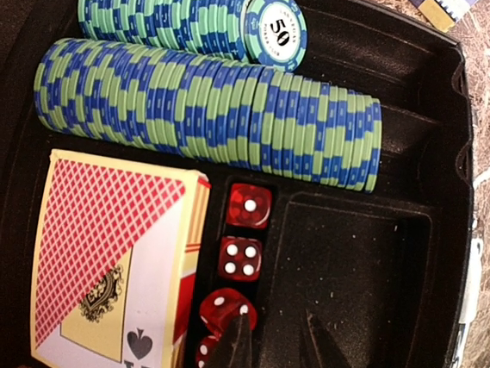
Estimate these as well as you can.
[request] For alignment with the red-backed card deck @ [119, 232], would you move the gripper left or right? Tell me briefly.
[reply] Left for the red-backed card deck @ [119, 232].
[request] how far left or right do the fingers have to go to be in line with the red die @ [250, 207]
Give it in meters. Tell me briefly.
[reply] Maybe 0.009 metres left.
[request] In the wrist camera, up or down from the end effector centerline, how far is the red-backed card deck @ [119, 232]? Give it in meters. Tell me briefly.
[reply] Just 0.031 metres up.
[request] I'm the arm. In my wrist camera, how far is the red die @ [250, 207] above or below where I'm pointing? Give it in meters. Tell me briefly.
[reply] Around 0.029 metres up, I think.
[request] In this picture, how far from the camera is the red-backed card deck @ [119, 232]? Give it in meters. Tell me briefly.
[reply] Roughly 0.089 metres from the viewpoint.
